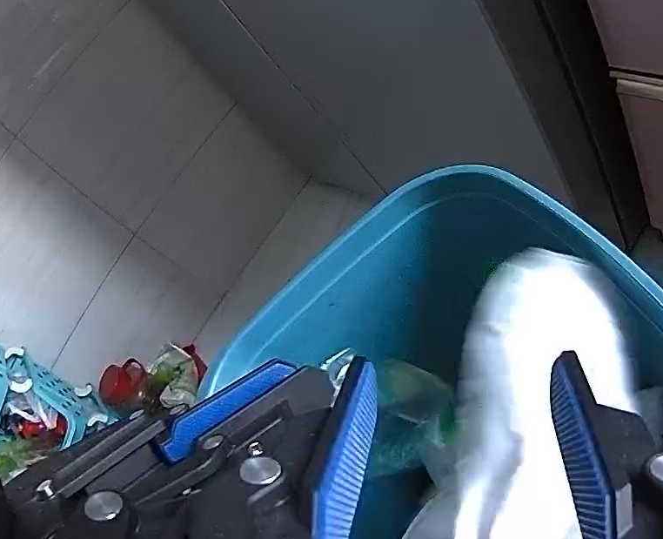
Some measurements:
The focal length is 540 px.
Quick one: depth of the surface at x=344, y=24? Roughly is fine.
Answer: Roughly 25 inches from the viewpoint.
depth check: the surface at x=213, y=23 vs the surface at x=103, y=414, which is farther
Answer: The more distant is the surface at x=103, y=414.
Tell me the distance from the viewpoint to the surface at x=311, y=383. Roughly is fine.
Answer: The camera is 7 inches from the surface at x=311, y=383.
